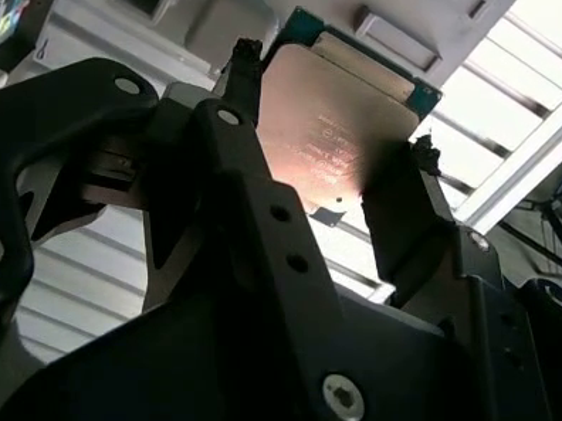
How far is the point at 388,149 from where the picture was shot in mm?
149

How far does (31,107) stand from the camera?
8.8 centimetres

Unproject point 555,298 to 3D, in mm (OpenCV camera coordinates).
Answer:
(54, 17, 112)

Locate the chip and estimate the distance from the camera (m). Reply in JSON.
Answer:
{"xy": [332, 125], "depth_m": 0.145}

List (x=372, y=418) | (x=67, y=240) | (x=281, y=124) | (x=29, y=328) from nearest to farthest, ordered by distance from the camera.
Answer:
(x=372, y=418) → (x=281, y=124) → (x=67, y=240) → (x=29, y=328)

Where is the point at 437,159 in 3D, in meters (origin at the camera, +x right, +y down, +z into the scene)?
(0.040, -0.013, 0.145)

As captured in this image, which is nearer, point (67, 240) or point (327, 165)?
point (327, 165)

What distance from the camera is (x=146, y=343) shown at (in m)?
0.068

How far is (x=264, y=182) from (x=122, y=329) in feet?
0.110

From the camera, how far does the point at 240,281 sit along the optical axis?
7.8 centimetres

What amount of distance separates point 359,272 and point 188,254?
0.403m

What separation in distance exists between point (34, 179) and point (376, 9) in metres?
0.298

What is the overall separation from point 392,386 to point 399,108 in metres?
0.083

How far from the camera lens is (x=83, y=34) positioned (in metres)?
0.364

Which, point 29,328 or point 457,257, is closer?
point 457,257

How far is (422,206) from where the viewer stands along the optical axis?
13.3 cm

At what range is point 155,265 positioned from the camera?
105 millimetres

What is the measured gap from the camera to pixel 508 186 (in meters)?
0.429
